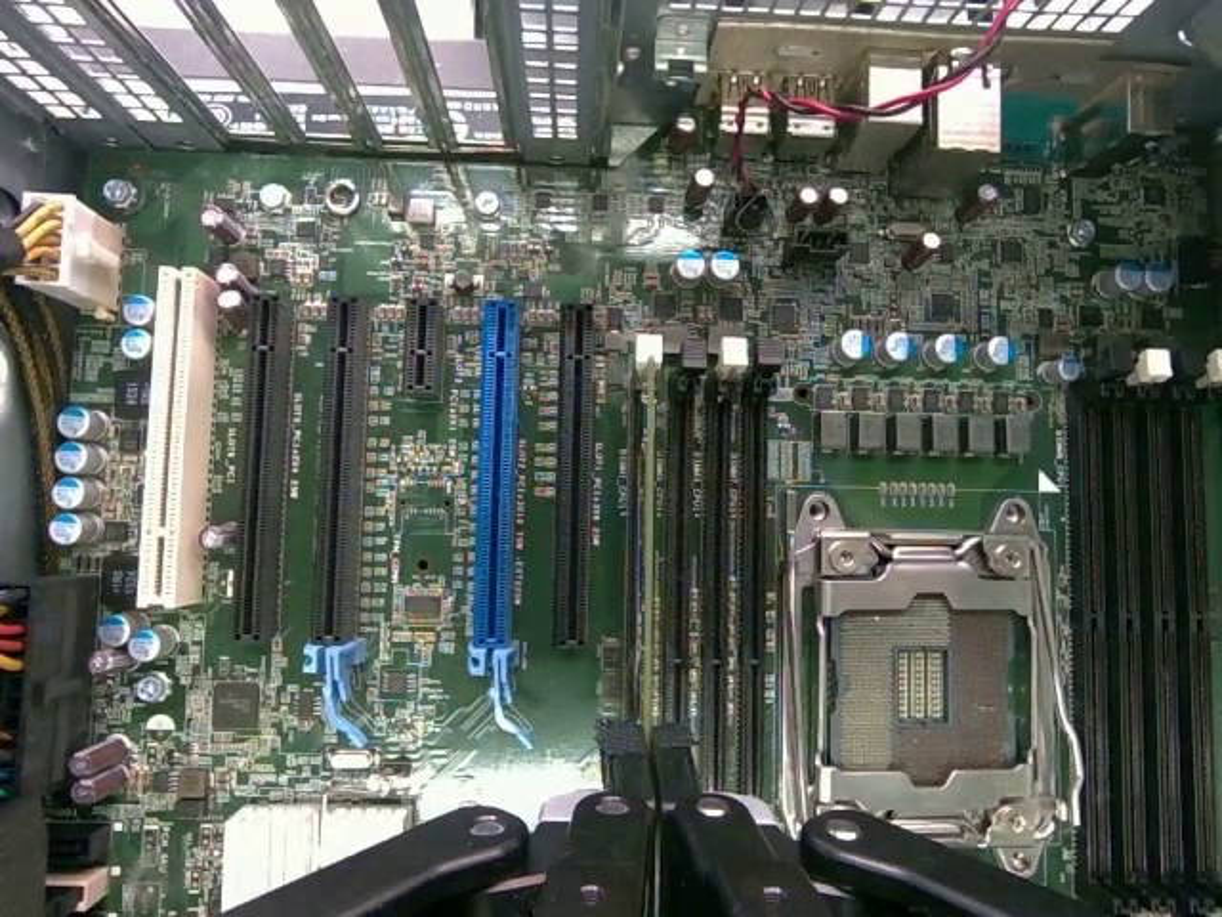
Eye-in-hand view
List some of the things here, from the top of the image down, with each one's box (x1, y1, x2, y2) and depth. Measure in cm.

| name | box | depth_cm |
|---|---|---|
| red and black cable | [731, 0, 1022, 181] | 18.1 |
| green motherboard | [61, 151, 1209, 917] | 19.5 |
| white power connector | [15, 191, 124, 321] | 18.8 |

